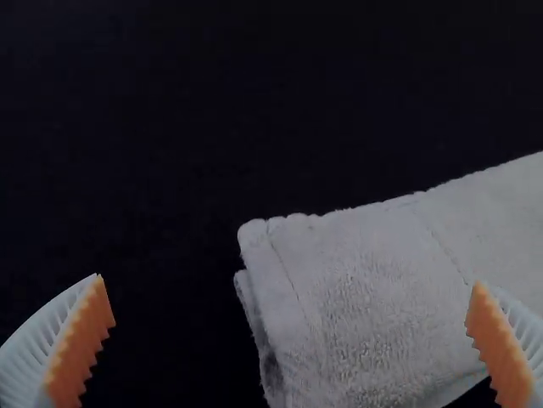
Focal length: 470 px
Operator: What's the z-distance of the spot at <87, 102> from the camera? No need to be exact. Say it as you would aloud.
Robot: twenty-four centimetres
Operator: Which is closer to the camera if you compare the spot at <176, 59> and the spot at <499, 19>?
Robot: the spot at <176, 59>
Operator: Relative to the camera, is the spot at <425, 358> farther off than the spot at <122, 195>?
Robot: no
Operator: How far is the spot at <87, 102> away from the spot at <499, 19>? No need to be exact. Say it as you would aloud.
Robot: thirty-two centimetres
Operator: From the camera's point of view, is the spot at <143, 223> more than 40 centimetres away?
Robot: no
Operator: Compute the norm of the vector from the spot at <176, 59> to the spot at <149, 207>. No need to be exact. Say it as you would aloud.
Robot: ten centimetres
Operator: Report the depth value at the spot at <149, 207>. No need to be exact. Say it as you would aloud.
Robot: twenty-one centimetres
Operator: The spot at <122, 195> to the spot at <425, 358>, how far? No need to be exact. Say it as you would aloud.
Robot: fifteen centimetres
